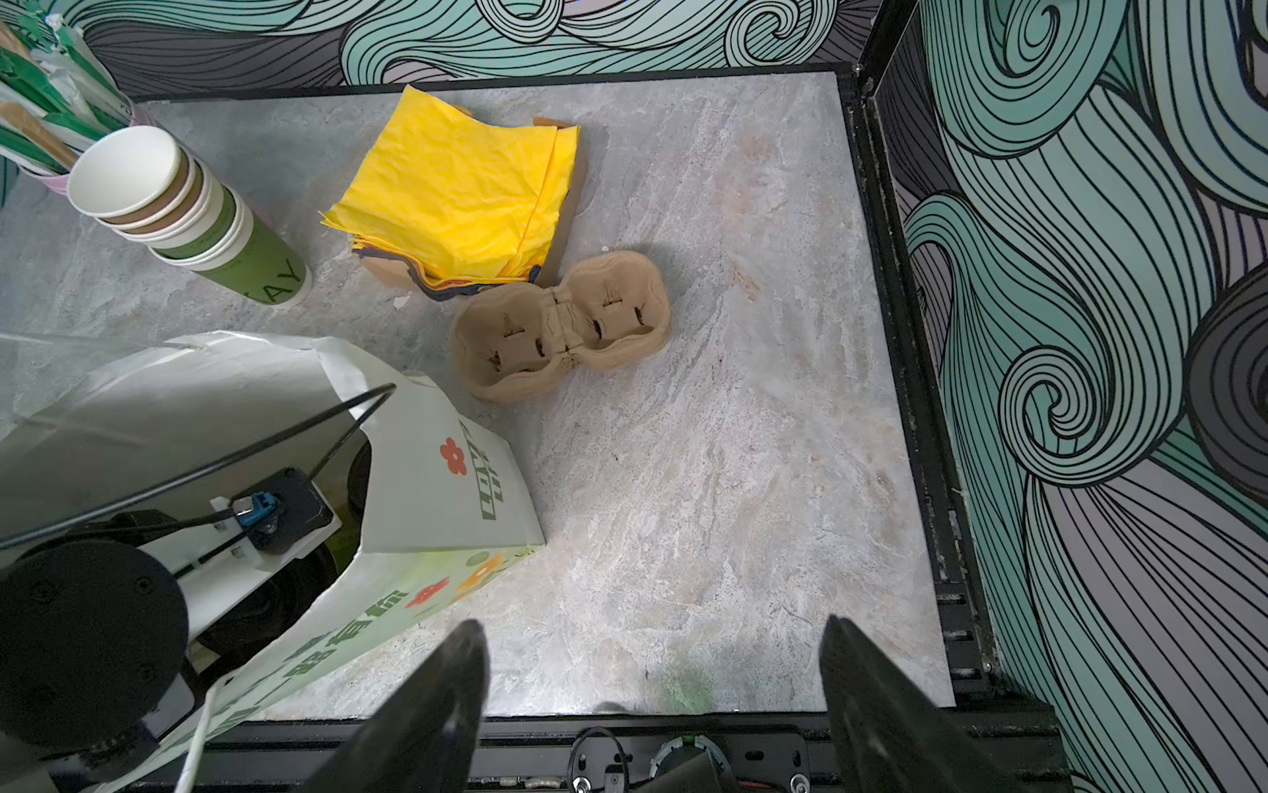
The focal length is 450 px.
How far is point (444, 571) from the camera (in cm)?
27.6
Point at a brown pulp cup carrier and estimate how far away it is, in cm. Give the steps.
Pixel: (526, 332)
Opposite edges: (454, 362), (665, 291)
Size in the image = √((665 - 454)² + (362 - 291)²) = 223 px
Physical size ≈ 21.9 cm
Distance from the camera = focal length · physical size / size in the image = 450 · 21.9 / 223 = 44.2 cm
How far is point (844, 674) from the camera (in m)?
0.09
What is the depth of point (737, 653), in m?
0.41
